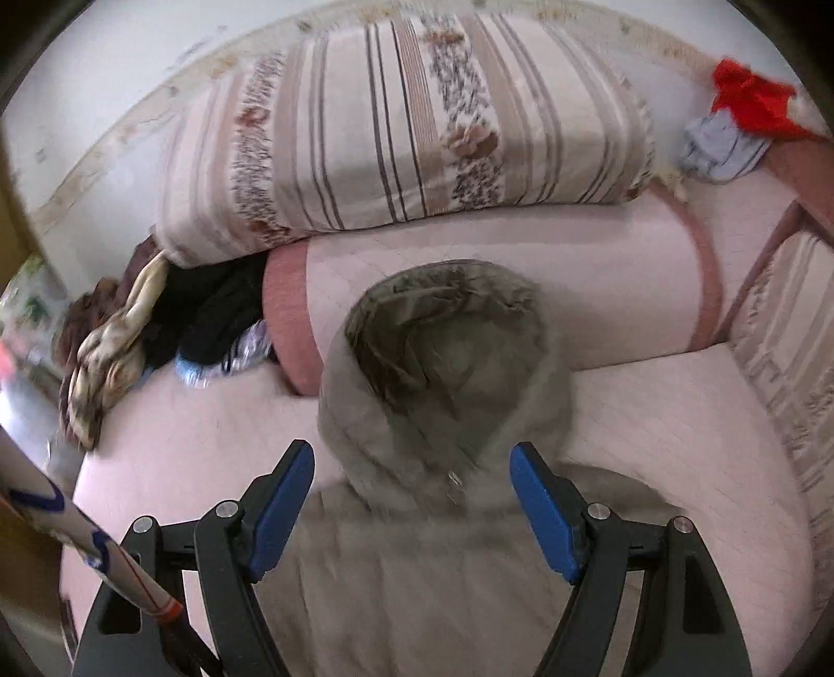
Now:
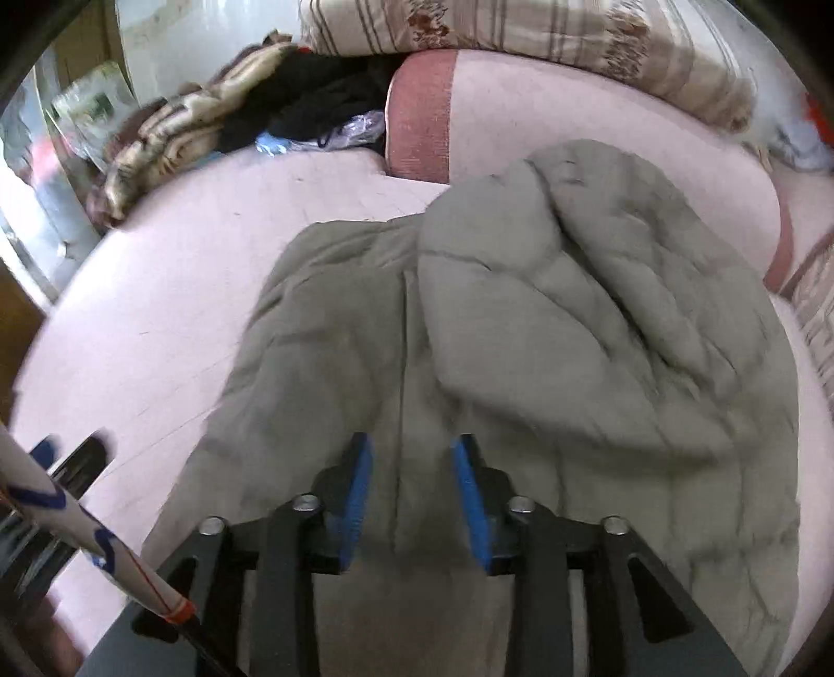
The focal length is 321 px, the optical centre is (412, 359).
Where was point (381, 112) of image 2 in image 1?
[264, 324]
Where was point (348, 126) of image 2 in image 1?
[242, 345]
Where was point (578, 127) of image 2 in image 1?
hidden
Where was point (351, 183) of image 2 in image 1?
[257, 419]
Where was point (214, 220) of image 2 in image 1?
[168, 469]
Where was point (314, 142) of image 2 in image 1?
[219, 367]
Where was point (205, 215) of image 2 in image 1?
[160, 461]
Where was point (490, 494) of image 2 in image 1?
on the gripper
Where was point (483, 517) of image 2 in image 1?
on the gripper
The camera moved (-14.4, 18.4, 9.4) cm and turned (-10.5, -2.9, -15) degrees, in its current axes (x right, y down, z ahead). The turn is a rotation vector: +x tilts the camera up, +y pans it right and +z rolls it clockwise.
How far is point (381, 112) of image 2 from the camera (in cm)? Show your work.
Match in image 1: (264, 324)
Lens distortion: too large to triangulate
Depth by eye ≈ 40.5 cm
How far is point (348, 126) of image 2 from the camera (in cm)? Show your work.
Match in image 1: (242, 345)
Lens distortion: too large to triangulate
Depth by eye ≈ 41.3 cm
